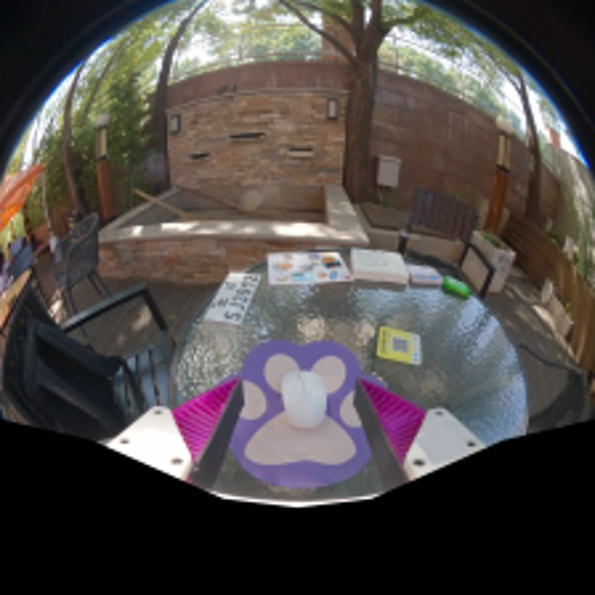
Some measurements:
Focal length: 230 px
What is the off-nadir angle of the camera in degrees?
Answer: 52°
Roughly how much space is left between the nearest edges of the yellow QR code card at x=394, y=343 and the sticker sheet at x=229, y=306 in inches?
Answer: 11 in
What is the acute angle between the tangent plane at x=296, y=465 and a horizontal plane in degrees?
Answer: 0°
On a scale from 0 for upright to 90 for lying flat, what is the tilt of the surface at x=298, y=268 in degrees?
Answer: 89°
